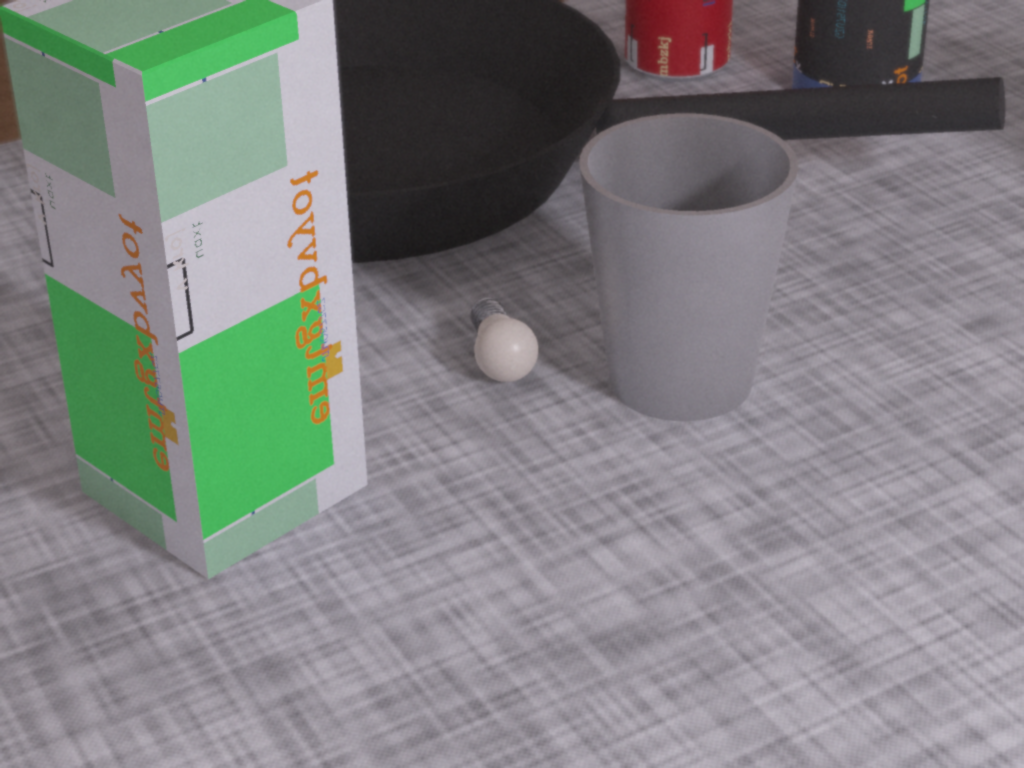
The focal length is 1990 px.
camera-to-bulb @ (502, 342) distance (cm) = 75.4
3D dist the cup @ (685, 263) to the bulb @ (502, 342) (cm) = 9.0
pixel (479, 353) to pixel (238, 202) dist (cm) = 16.7
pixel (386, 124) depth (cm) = 94.6
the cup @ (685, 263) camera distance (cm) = 69.7
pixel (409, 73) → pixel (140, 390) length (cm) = 38.3
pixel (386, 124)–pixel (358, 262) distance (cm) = 12.3
